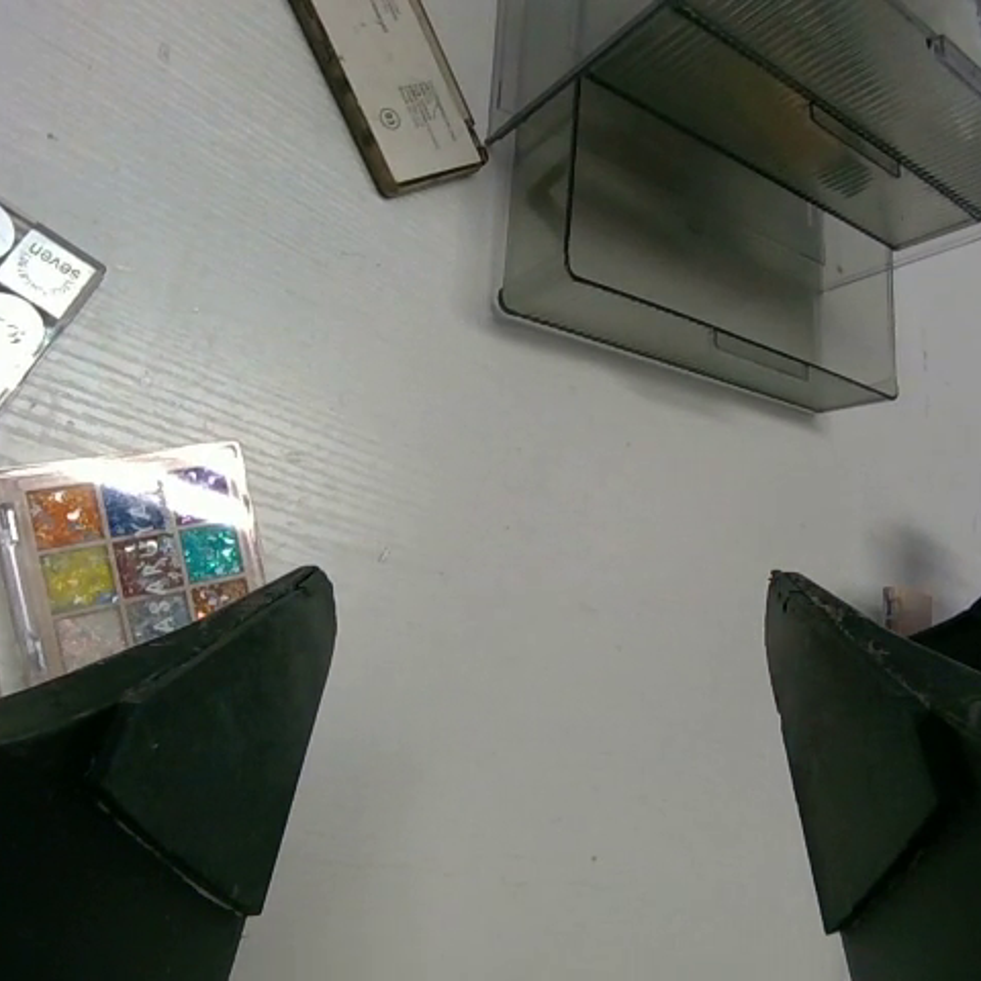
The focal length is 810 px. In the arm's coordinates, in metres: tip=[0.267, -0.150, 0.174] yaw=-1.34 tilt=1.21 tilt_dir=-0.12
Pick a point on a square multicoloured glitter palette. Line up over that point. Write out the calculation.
Square multicoloured glitter palette: pixel (125, 550)
Going straight down, the gripper lands at: (245, 616)
Gap right in the picture ≈ -0.038 m
Gap up in the picture ≈ 0.019 m
Picture right, in the arm's axes = (cos(yaw), sin(yaw)) = (cos(-1.34), sin(-1.34)) = (0.229, -0.973)
Picture up, in the arm's axes = (-sin(yaw), cos(yaw)) = (0.973, 0.229)
Move = gap right * picture right + gap up * picture up = -0.038 * (0.229, -0.973) + 0.019 * (0.973, 0.229) = (0.010, 0.041) m
New position = tip + move = (0.267, -0.150) + (0.010, 0.041) = (0.277, -0.109) m
Distance to move = sqrt(0.010^2 + 0.041^2) = 0.042 m
Already lined up (within 0.02 m)? 0.042 >= 0.02, so no
